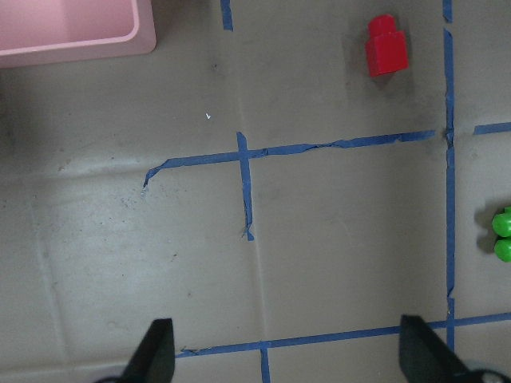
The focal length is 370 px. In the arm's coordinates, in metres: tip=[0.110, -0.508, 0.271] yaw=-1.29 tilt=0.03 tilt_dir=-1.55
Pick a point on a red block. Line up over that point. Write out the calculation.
Red block: at (386, 47)
Where the gripper would land: (261, 213)
Offset right in the image ≈ 0.127 m
Offset up in the image ≈ 0.174 m
Image right, in the arm's axes = (cos(yaw), sin(yaw)) = (cos(-1.29), sin(-1.29)) = (0.277, -0.961)
Image up, in the arm's axes = (-sin(yaw), cos(yaw)) = (0.961, 0.277)
Move = offset right · image right + offset up · image up = 0.127 · (0.277, -0.961) + 0.174 · (0.961, 0.277) = (0.202, -0.074) m
New position = tip + move = (0.110, -0.508) + (0.202, -0.074) = (0.312, -0.582) m
Distance to move = √(0.202² + (-0.074)²) = 0.215 m
Lined up before moving (within 0.02 m)? 0.215 ≥ 0.02, so no
